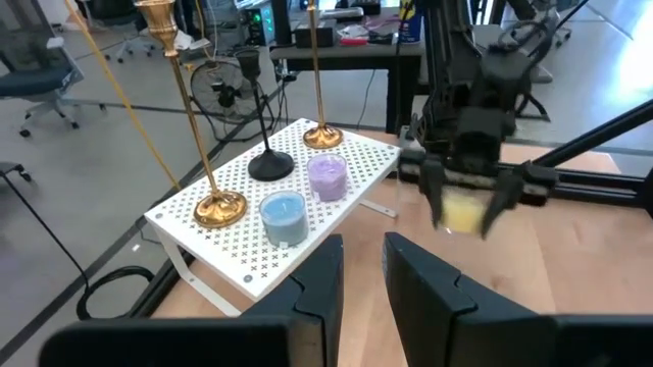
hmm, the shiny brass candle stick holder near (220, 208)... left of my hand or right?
From what I can see, left.
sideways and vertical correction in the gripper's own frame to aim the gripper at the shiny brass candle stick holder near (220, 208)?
The gripper should go 14.6 cm left and 11.0 cm down.
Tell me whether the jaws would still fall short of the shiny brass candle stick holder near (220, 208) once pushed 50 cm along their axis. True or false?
False.
